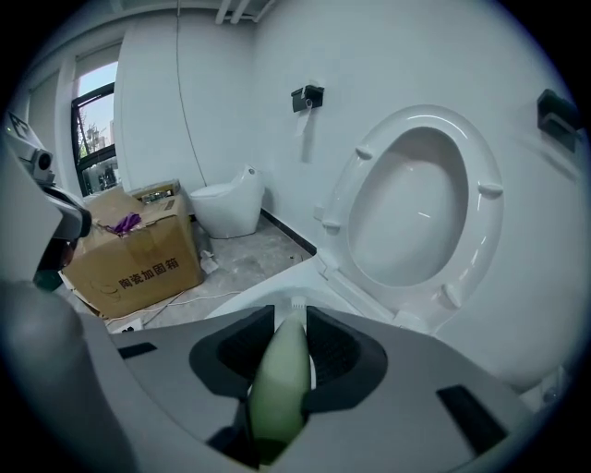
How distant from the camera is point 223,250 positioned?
110.3 cm

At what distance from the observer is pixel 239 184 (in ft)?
3.356

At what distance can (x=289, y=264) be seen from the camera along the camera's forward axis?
3.255ft

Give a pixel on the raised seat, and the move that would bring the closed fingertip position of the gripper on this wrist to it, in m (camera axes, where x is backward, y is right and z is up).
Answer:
(416,204), offset (-0.126, 0.265, 0.124)

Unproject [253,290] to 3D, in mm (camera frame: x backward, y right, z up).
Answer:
(-322, -96, -127)

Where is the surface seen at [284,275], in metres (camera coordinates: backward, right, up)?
(-0.373, -0.022, -0.102)

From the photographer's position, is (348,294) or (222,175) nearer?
(348,294)

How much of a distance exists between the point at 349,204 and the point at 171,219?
2.415 ft

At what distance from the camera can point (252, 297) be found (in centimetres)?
30.5

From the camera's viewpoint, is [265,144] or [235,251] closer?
[235,251]

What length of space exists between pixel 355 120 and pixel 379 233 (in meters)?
0.600

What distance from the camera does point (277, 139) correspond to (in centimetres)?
103.4

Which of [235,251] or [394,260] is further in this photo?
[235,251]

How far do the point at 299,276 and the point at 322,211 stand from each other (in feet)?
1.966

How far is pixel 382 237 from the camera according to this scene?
11.58 inches

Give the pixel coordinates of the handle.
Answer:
(282, 380)

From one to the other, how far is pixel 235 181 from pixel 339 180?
1.223 meters

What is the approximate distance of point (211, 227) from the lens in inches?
45.53

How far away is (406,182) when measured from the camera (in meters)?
0.239
